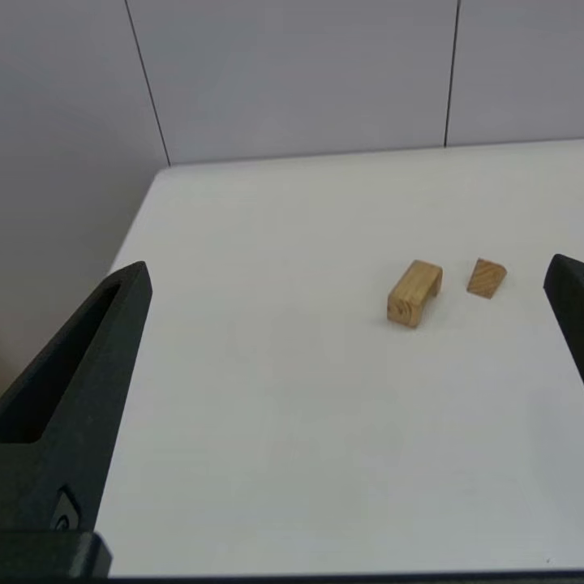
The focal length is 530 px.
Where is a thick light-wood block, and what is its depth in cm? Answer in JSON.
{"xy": [418, 285], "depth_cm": 47.3}
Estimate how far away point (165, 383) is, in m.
0.442
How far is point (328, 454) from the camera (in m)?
0.381
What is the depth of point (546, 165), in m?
0.687
